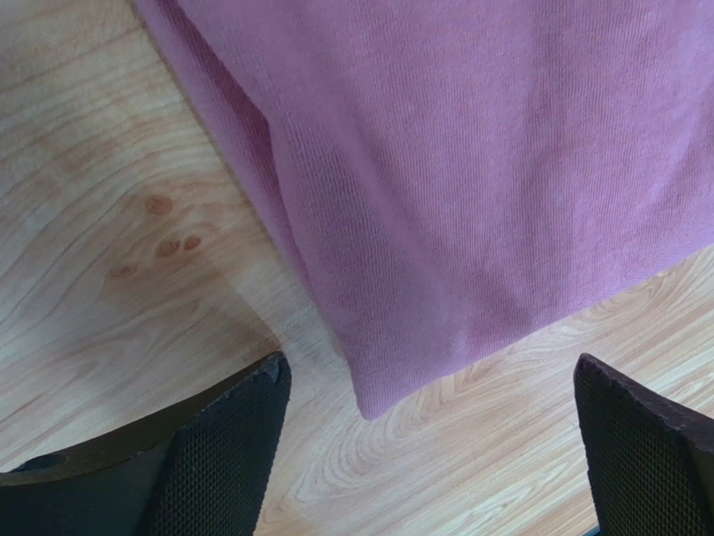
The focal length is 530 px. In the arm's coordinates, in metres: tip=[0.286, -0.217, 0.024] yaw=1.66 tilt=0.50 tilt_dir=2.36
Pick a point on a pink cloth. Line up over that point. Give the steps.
Pink cloth: at (493, 152)
Where the gripper would land: (426, 360)
Gap right in the picture: about 0.020 m
Gap up in the picture: about 0.056 m
Picture right, in the arm's axes = (cos(yaw), sin(yaw)) = (cos(1.66), sin(1.66)) = (-0.089, 0.996)
Picture up, in the arm's axes = (-sin(yaw), cos(yaw)) = (-0.996, -0.089)
Move = gap right * picture right + gap up * picture up = 0.020 * (-0.089, 0.996) + 0.056 * (-0.996, -0.089) = (-0.058, 0.015) m
New position = tip + move = (0.286, -0.217) + (-0.058, 0.015) = (0.228, -0.202) m
Distance to move = sqrt((-0.058)^2 + 0.015^2) = 0.060 m
Lined up already (within 0.02 m)? 0.060 >= 0.02, so no
